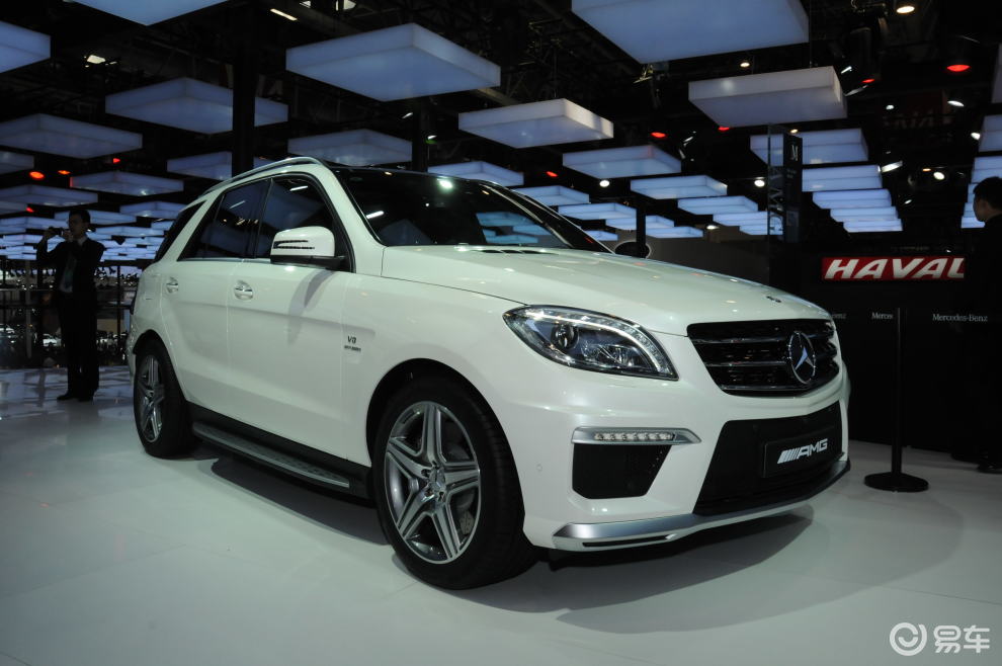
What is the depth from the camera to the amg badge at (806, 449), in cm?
254.3
